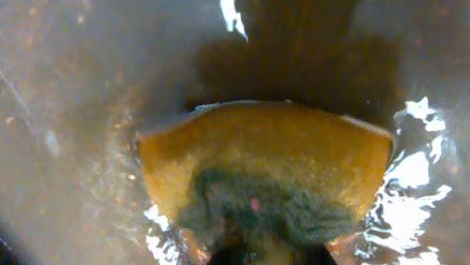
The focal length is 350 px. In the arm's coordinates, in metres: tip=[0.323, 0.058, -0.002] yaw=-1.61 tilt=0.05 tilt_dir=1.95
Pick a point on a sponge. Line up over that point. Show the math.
Sponge: at (263, 164)
Where the gripper would land: (270, 226)
Offset right in the image ≈ -0.001 m
Offset up in the image ≈ 0.027 m
Image right, in the arm's axes = (cos(yaw), sin(yaw)) = (cos(-1.61), sin(-1.61)) = (-0.039, -0.999)
Image up, in the arm's axes = (-sin(yaw), cos(yaw)) = (0.999, -0.039)
Move = offset right × image right + offset up × image up = -0.001 × (-0.039, -0.999) + 0.027 × (0.999, -0.039) = (0.027, 0.000) m
Goal = tip + move = (0.323, 0.058) + (0.027, 0.000) = (0.350, 0.058) m
Length of the move = √(0.027² + 0.000²) = 0.027 m
Lined up before the move (within 0.02 m)? 0.027 ≥ 0.02, so no
